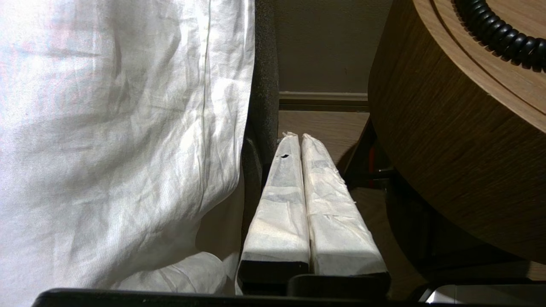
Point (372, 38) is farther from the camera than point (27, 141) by 509 mm.
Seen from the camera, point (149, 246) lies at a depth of 161 mm.
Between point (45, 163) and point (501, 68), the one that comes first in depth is point (45, 163).
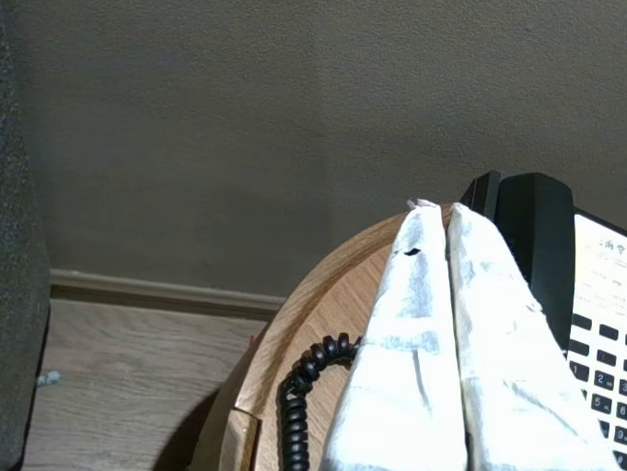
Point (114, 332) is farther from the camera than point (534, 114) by 404 mm.
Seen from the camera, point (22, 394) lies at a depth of 659 mm.
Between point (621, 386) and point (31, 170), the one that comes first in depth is point (621, 386).
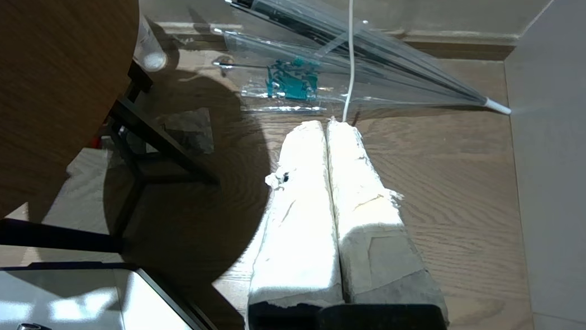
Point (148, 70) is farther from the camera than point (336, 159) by 729 mm.
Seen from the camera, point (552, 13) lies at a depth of 621 mm.
